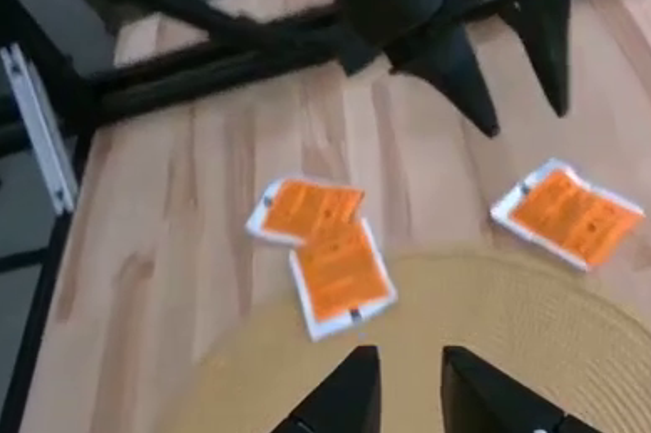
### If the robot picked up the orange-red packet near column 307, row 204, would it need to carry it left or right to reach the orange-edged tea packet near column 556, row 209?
right

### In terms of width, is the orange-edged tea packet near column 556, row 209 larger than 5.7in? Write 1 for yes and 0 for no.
0

